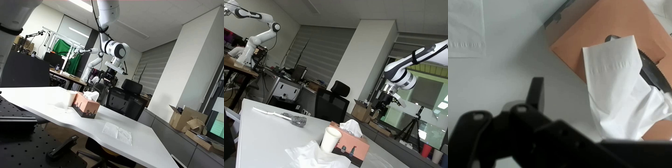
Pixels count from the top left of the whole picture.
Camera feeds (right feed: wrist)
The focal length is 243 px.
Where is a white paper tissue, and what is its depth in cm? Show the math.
Pixel: (616, 85)
Endpoints: (608, 41), (642, 136)
Size in pixels = √((642 − 608)² + (136 − 41)²) = 101 px
True size ≈ 11.7 cm
Depth = focal length × true size / size in pixels = 243 × 11.7 / 101 = 28.1 cm
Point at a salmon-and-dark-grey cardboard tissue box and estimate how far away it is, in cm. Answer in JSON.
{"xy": [610, 12], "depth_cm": 27.1}
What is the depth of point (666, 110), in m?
0.295
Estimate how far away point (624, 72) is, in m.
0.259
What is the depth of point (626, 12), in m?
0.273
